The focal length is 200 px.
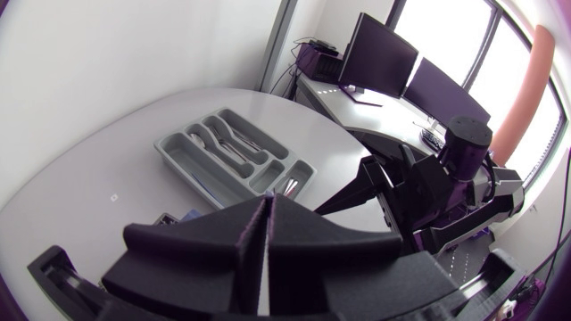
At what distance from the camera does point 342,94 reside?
126.0 centimetres

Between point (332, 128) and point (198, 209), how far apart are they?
64.3 centimetres

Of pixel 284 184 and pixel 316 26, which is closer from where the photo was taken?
pixel 284 184

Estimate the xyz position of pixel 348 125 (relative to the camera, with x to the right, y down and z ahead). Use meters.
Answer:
(0.346, -0.098, 0.935)

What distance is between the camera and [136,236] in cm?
3.7

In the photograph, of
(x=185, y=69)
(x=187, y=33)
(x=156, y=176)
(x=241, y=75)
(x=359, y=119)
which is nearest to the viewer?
(x=156, y=176)

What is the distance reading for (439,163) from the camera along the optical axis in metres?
0.14

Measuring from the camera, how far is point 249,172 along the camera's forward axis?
509 mm

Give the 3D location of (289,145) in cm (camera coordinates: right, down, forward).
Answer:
(4.2, 0.1, 67.8)

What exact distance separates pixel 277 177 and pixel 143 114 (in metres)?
0.50

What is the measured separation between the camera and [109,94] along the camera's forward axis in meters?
0.46

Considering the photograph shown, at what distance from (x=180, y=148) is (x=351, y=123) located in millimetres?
785

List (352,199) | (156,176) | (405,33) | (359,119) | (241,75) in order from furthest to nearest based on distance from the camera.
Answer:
(405,33) → (241,75) → (359,119) → (156,176) → (352,199)

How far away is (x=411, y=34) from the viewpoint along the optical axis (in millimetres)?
1478

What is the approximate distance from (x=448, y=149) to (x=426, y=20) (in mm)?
2164

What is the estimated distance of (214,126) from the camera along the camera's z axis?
0.60 m

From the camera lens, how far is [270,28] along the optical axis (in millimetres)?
1111

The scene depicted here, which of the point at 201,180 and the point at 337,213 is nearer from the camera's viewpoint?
the point at 201,180

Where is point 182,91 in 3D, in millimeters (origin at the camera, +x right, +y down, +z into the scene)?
(-405, -232, 780)

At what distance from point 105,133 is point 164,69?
1.031 feet

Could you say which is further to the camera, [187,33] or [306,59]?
[306,59]

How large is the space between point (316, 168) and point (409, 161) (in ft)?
2.09

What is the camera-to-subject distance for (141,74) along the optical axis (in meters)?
0.54
